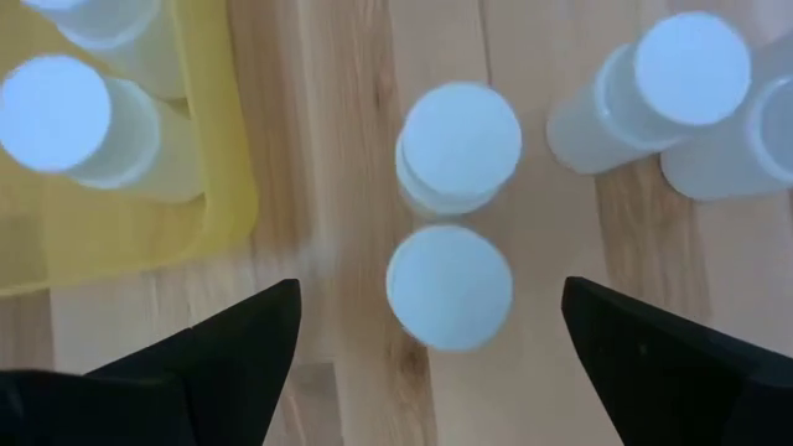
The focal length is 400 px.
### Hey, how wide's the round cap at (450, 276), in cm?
3.7 centimeters

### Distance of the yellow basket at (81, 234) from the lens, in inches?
7.4 inches

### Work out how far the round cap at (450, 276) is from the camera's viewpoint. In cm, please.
11.8 centimeters

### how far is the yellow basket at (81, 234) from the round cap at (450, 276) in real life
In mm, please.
182 millimeters

